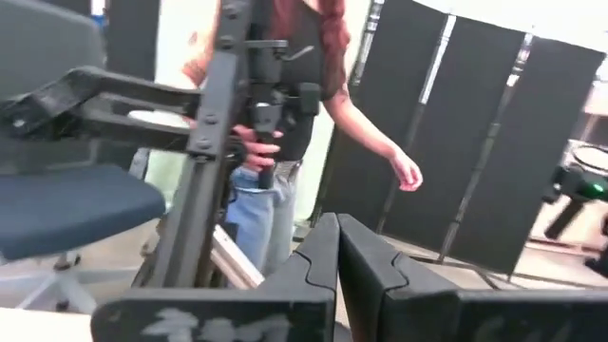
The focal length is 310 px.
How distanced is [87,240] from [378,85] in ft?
6.144

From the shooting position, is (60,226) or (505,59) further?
(505,59)

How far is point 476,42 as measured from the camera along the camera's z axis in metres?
2.039

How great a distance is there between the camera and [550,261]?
105.34 inches

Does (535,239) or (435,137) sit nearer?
(435,137)

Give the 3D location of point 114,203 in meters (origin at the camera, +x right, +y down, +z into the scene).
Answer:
(-0.718, 0.116, 1.140)

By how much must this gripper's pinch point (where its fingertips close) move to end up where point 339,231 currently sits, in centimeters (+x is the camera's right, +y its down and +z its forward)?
(-0.1, -0.2, -2.0)

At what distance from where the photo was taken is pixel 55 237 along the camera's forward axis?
3.021 ft

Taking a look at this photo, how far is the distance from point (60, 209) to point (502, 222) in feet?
8.329

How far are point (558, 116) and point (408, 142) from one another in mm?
997

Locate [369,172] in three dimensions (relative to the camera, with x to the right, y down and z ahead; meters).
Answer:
(0.465, -0.003, 2.246)

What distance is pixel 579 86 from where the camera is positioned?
201.2cm

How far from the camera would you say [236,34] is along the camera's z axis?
23.4cm

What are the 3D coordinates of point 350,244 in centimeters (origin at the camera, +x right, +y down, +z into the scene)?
(1.2, 1.9, 8.2)

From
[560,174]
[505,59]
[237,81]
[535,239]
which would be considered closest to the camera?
[237,81]

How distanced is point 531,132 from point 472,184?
20.45 inches

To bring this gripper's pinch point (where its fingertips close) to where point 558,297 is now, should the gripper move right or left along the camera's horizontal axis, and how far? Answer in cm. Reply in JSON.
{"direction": "right", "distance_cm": 1.8}

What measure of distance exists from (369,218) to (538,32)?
1707 millimetres

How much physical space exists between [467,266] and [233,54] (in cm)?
249.4

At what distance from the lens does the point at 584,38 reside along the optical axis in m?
2.014

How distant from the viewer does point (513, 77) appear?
2.029 m

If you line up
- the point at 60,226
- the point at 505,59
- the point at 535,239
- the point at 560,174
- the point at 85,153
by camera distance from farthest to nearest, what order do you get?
the point at 535,239
the point at 505,59
the point at 85,153
the point at 60,226
the point at 560,174

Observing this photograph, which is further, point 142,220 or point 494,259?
point 494,259

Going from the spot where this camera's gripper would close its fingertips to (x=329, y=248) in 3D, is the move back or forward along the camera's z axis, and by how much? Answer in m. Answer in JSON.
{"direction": "back", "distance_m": 0.033}

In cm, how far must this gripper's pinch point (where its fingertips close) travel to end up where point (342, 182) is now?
219.5

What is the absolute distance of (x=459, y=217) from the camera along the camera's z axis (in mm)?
2228

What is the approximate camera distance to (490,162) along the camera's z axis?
213.8cm
